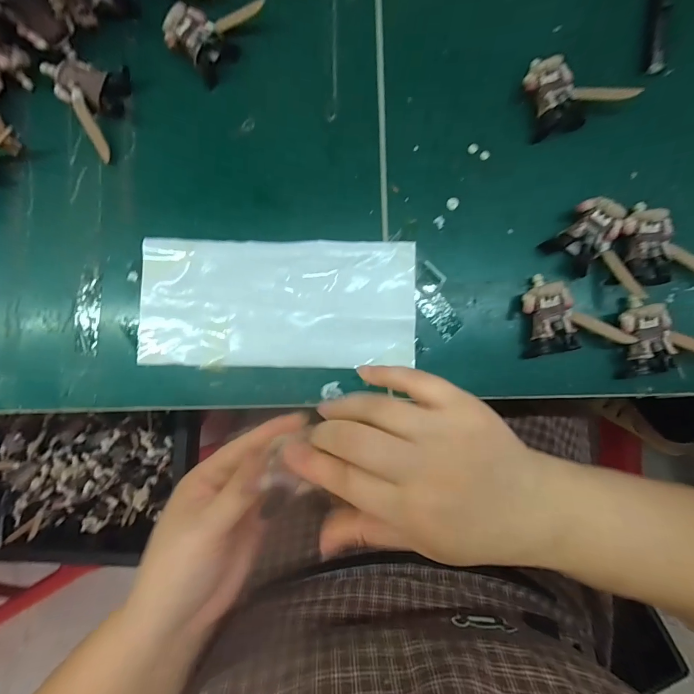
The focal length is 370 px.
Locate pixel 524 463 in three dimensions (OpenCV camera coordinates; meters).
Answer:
(0.094, 0.062, 0.194)

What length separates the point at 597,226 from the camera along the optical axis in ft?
0.888

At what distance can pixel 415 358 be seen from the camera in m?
0.283

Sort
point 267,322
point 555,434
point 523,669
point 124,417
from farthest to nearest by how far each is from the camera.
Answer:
point 124,417
point 555,434
point 267,322
point 523,669

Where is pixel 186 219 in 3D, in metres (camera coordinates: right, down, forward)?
(-0.129, -0.102, 0.293)

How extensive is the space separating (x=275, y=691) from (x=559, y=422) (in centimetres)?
35.7

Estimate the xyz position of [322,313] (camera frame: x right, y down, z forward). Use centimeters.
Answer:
(-1.9, -2.6, 28.8)

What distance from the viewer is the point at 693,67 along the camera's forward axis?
292 mm

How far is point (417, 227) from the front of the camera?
0.290 metres

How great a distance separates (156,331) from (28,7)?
0.823 ft

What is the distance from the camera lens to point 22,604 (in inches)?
27.31

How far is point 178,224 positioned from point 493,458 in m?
0.281

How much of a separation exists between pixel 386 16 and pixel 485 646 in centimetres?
45.3

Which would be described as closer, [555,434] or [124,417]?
[555,434]

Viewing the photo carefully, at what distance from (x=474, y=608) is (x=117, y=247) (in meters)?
0.393

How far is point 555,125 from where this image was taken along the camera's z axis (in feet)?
0.934

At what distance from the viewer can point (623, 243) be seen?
0.280 meters

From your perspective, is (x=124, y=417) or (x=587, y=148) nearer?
(x=587, y=148)

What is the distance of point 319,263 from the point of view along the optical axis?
0.287 meters

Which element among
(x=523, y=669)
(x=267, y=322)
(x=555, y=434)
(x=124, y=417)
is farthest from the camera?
(x=124, y=417)

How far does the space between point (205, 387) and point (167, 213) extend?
0.144 meters

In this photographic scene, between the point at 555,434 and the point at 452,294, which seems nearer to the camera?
the point at 452,294

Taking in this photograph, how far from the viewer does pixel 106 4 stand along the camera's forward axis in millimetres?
290
